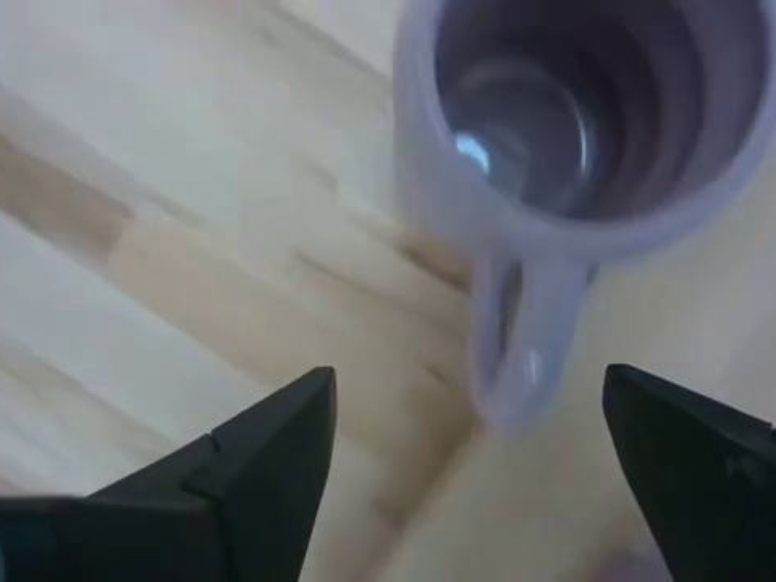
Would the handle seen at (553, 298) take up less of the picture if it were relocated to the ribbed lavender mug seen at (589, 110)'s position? Yes.
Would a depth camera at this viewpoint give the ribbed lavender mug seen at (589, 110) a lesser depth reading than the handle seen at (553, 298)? No.
